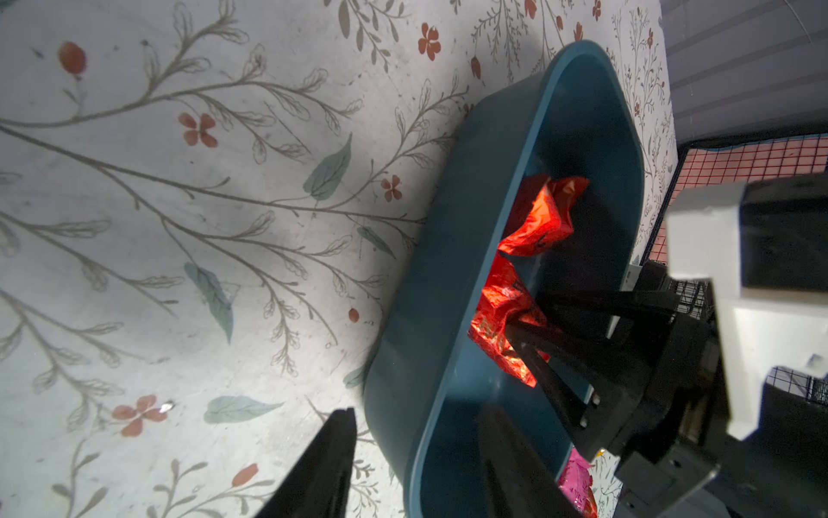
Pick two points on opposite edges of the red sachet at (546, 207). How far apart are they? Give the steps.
Physical span ≈ 5.5 cm
Edges: (530, 256), (556, 181)
Apparent span = √((556 - 530)² + (256 - 181)²) = 79 px
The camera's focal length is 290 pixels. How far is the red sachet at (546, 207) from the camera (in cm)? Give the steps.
Depth = focal length · physical span / apparent span = 290 · 5.5 / 79 = 20.2 cm
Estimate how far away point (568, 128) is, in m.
0.20
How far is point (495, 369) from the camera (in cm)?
24.5
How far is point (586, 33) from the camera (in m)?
0.26
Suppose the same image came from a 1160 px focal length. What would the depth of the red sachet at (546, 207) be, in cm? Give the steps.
Depth = focal length · physical span / apparent span = 1160 · 5.5 / 79 = 80.8 cm
